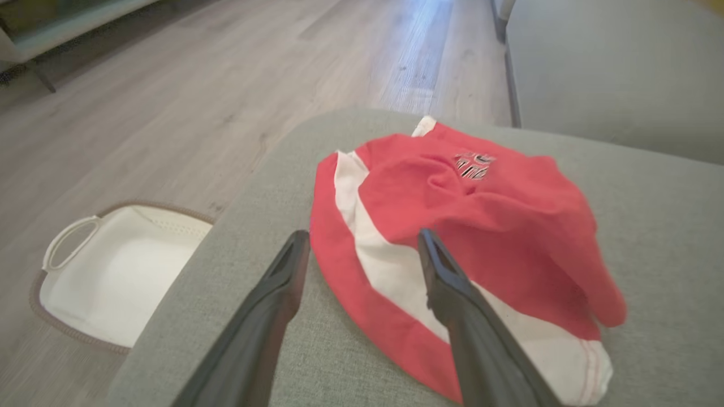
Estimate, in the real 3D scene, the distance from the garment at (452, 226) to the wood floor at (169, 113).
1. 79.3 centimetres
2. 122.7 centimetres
2
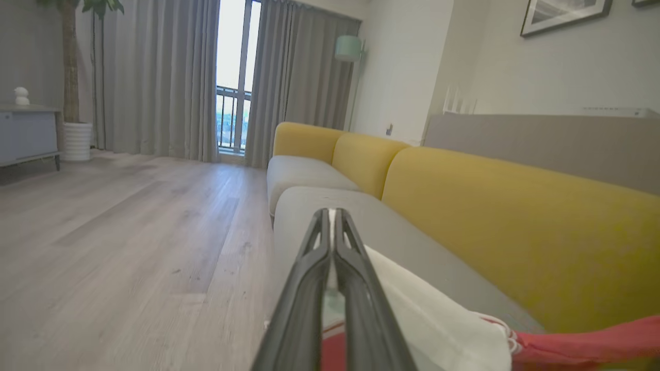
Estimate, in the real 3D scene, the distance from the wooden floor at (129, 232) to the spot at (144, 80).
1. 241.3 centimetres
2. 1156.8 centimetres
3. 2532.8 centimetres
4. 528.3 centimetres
1
